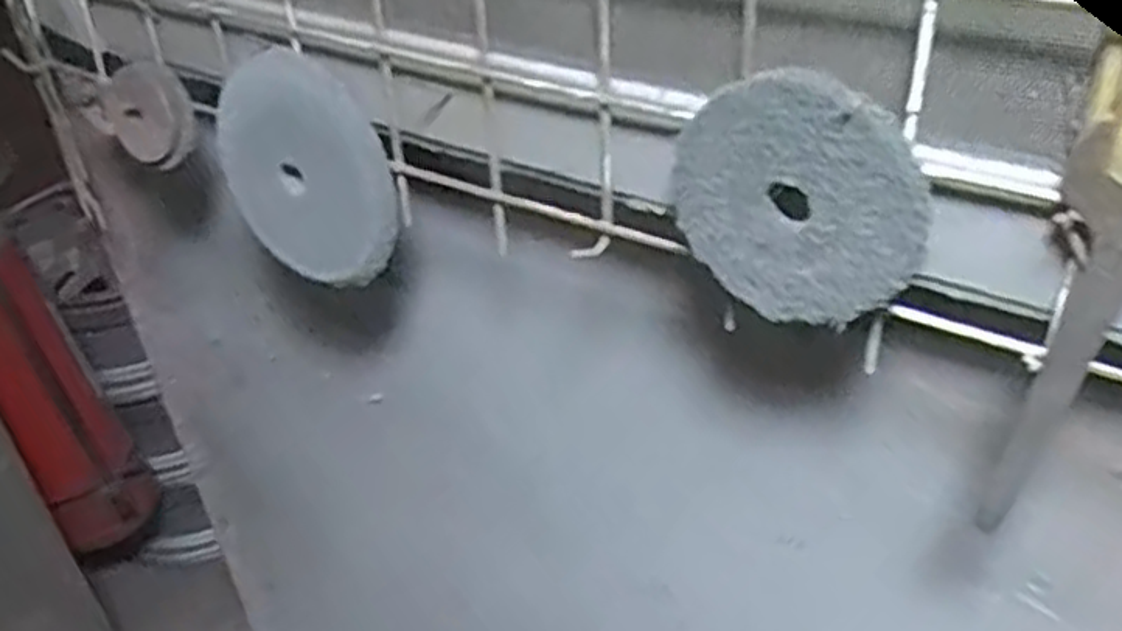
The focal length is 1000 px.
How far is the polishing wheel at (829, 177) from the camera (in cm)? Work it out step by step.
Endpoints: (802, 67), (802, 323)
Physical size ≈ 8.2 cm
Apparent size = 323 − 67 = 256 px
Distance = focal length × physical size ÷ apparent size = 1000 × 8.2 ÷ 256 = 32.0 cm
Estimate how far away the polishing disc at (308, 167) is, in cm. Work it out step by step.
Endpoints: (246, 58), (368, 284)
Physical size ≈ 12.0 cm
Apparent size = √((368 − 246)² + (284 − 58)²) = 257 px
Distance = focal length × physical size ÷ apparent size = 1000 × 12.0 ÷ 257 = 46.7 cm
